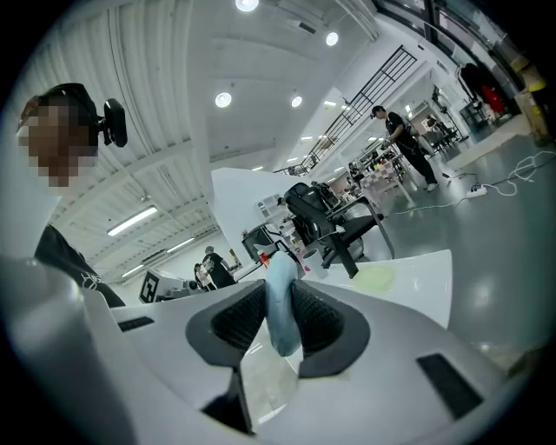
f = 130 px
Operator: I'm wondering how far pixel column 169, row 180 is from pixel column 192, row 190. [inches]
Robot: 29.6 inches
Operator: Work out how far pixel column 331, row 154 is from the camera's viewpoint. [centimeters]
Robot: 582.0 centimeters
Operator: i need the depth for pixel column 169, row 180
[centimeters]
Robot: 205.0 centimeters
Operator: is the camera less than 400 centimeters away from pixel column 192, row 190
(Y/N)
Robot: Y
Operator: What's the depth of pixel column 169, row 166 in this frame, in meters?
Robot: 1.785 meters
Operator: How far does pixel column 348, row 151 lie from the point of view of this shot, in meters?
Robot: 5.608 meters
